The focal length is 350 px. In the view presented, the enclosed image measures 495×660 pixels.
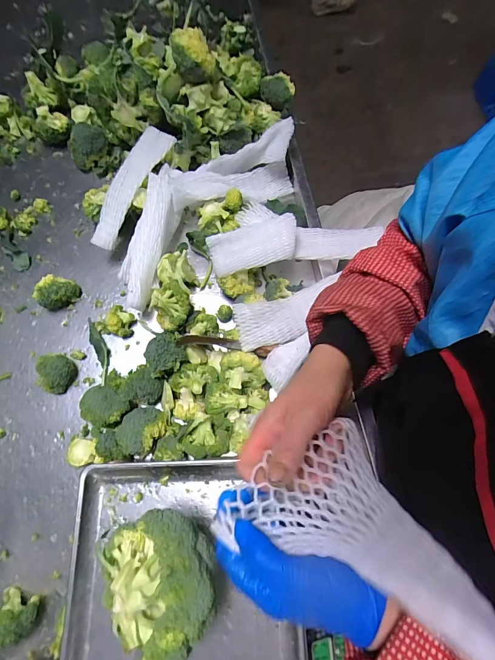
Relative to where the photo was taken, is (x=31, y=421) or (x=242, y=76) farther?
(x=242, y=76)

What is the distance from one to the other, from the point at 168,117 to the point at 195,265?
10.01 inches

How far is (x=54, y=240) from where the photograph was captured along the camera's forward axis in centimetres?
64.5

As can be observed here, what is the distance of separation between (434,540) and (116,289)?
55.9cm

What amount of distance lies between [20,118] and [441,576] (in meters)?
0.955

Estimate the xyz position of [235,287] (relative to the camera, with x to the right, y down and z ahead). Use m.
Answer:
(-0.019, -0.068, 0.559)

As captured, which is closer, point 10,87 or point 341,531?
point 341,531

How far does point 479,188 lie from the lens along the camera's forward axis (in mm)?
240

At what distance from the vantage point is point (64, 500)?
50.8 cm

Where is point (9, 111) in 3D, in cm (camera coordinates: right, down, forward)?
(-47.9, -43.9, 69.9)

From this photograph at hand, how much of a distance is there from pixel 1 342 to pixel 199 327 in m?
0.341

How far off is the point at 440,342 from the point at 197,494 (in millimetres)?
303

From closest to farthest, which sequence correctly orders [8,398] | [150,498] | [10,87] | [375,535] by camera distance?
[375,535] → [150,498] → [8,398] → [10,87]

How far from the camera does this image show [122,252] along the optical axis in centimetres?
64.2

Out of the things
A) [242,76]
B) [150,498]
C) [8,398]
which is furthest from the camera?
[242,76]

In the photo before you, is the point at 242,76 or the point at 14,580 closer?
the point at 14,580

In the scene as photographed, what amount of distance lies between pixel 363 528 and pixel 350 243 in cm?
43.6

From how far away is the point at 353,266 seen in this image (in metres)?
0.372

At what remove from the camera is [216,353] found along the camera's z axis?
0.553 meters

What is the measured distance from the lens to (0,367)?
571 millimetres

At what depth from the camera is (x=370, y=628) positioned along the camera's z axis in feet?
0.736

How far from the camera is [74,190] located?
672 millimetres

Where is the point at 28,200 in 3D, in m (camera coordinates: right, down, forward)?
(-0.429, -0.253, 0.679)
